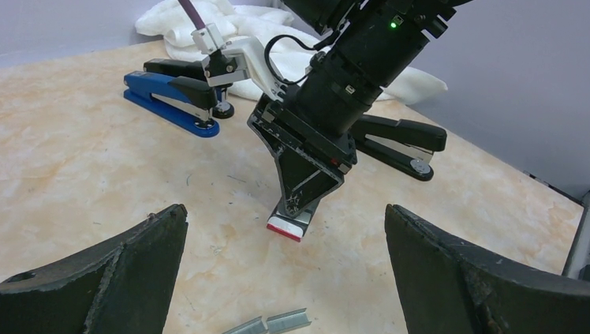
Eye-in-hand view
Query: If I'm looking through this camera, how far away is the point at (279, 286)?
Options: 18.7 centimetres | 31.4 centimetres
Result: 31.4 centimetres
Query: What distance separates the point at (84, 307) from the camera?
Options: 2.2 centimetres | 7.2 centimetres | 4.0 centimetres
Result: 7.2 centimetres
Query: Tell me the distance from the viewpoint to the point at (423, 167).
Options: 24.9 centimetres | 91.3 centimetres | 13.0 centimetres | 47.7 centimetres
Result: 47.7 centimetres
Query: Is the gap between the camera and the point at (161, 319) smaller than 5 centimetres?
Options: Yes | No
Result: No
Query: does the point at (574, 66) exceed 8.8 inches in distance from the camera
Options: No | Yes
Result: Yes
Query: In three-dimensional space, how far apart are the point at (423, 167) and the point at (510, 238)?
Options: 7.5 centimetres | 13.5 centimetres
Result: 13.5 centimetres
